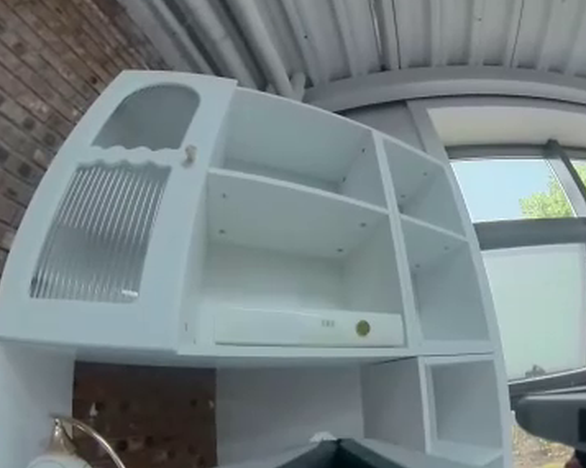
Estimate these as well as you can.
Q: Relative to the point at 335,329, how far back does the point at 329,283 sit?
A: 320 millimetres.
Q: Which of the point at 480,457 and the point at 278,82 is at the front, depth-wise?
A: The point at 480,457.
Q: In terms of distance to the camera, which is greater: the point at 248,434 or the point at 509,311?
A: The point at 509,311.
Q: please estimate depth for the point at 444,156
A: 1067 millimetres.
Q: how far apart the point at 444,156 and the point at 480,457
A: 1186 millimetres.
